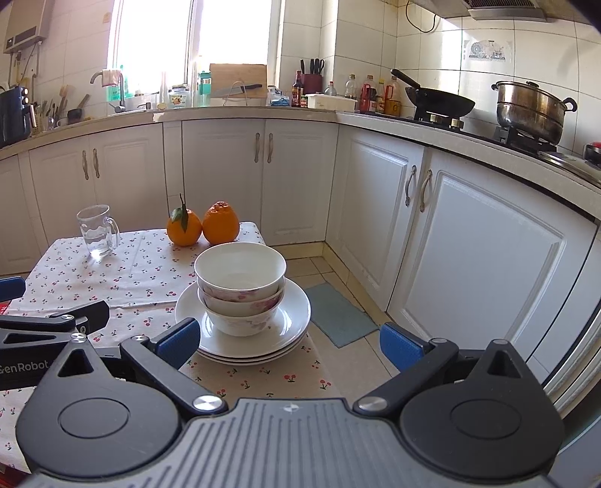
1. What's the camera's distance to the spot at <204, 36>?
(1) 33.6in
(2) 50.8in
2
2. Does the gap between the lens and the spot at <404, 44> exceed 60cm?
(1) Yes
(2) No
1
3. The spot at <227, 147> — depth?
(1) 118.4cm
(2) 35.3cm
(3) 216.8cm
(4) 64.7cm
1
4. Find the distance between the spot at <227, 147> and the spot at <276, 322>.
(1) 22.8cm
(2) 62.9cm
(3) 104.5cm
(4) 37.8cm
3
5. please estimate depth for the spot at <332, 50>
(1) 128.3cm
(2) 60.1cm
1
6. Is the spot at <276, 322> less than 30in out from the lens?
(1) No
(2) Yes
2
